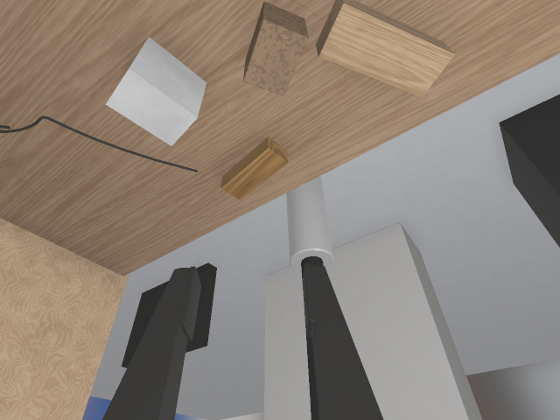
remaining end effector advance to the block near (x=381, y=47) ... 27.7 cm
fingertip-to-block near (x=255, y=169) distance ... 33.8 cm
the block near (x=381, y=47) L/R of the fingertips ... Right
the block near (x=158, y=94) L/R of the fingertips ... Left
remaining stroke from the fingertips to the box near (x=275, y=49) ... 25.5 cm
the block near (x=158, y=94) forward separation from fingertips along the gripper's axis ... 23.4 cm
